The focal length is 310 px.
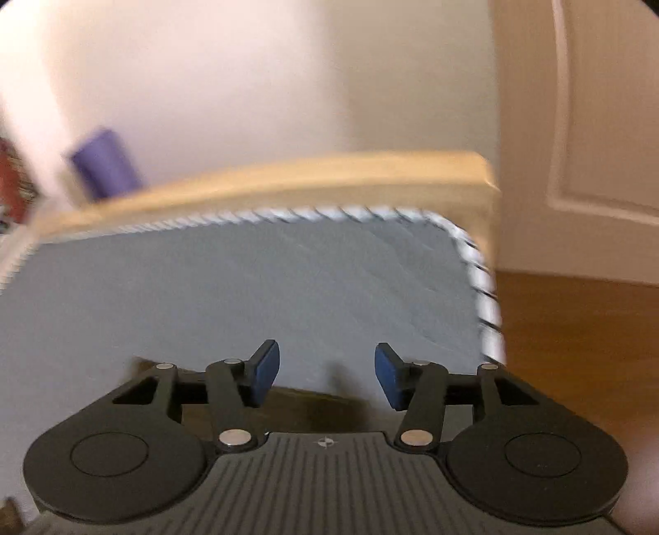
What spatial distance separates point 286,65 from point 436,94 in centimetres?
39.2

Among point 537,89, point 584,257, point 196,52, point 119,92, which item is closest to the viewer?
point 537,89

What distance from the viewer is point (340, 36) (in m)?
0.575

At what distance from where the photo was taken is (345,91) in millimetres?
684

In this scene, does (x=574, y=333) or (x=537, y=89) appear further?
(x=574, y=333)

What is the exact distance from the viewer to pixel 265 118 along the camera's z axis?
77.6 centimetres

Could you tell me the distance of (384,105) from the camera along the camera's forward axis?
694mm

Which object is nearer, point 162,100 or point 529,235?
point 162,100

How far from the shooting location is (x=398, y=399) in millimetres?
92

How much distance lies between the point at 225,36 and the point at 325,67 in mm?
298

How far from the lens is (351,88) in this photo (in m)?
0.676

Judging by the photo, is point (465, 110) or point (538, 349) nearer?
point (465, 110)

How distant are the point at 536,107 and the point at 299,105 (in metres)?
0.651

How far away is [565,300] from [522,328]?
0.825 ft

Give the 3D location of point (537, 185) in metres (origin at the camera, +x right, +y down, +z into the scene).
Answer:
(0.634, -0.283, 0.752)

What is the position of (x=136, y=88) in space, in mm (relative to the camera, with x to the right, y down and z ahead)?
(-652, -634, 724)

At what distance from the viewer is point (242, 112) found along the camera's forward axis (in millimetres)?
771

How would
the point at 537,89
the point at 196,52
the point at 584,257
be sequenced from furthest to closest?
the point at 584,257, the point at 196,52, the point at 537,89

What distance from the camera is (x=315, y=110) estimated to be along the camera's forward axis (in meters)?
0.736

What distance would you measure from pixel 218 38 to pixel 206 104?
21.7 cm

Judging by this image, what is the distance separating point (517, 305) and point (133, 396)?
3.890ft

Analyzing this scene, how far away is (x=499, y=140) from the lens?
0.683 meters

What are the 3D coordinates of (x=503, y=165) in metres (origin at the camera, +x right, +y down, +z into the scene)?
(0.498, -0.326, 0.742)
